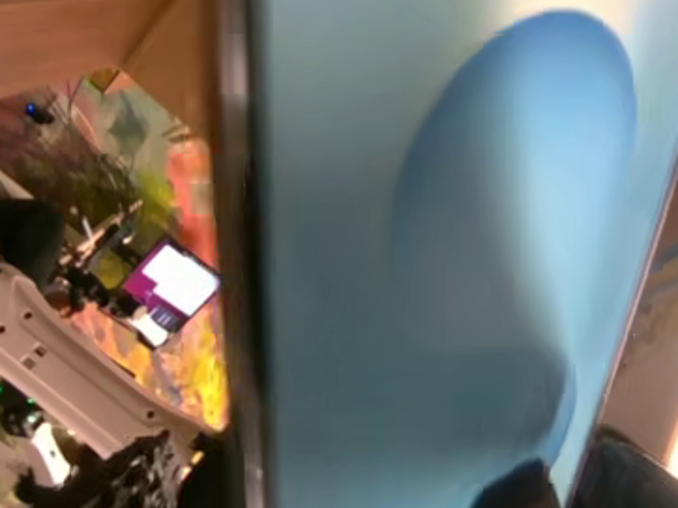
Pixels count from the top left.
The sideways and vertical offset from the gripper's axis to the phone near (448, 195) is 0.007 meters to the right and 0.049 meters up.
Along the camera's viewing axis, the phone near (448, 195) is 0.066 meters out.
